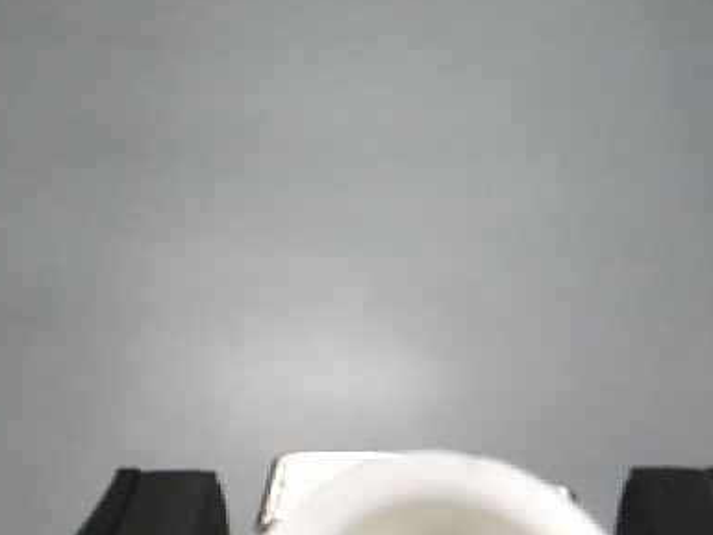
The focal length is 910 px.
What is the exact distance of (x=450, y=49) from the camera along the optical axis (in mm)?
1726

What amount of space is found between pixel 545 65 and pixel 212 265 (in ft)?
2.405

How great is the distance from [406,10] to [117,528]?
5.811 ft

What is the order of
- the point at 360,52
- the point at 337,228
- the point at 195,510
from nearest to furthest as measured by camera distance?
the point at 195,510 < the point at 337,228 < the point at 360,52

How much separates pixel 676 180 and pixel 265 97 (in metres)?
0.730

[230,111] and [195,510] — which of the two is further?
[230,111]

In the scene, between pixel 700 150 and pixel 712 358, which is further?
pixel 700 150

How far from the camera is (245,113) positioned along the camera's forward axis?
5.335 ft

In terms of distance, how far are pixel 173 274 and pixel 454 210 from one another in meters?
0.459

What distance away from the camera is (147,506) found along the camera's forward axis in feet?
0.345

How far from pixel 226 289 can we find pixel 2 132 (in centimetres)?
50.4

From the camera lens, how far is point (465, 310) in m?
1.388

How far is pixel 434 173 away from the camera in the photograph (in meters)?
1.548

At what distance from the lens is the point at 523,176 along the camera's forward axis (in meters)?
1.542

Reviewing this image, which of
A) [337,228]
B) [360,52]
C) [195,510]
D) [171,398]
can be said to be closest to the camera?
[195,510]

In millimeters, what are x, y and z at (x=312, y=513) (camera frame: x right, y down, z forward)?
(-5, 28, 103)

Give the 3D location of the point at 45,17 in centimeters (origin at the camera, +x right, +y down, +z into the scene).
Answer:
(-57.1, -46.2, 176.4)

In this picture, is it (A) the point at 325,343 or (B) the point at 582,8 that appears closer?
(A) the point at 325,343

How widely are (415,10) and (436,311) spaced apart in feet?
2.281

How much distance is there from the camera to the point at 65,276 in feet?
4.676

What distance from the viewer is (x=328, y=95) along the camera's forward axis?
1654 millimetres

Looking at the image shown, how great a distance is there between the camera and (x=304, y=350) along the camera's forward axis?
4.427 ft

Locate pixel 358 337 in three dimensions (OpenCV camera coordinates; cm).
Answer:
(0.3, 10.5, 136.1)
